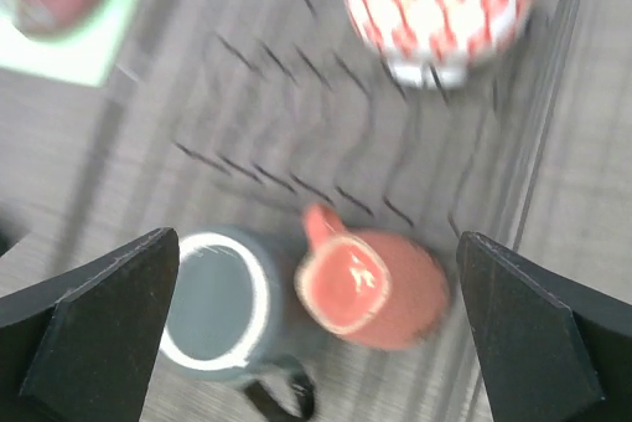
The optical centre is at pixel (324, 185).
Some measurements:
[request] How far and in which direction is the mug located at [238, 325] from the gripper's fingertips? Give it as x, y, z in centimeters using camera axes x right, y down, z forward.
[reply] (-4.1, 5.4, 9.9)
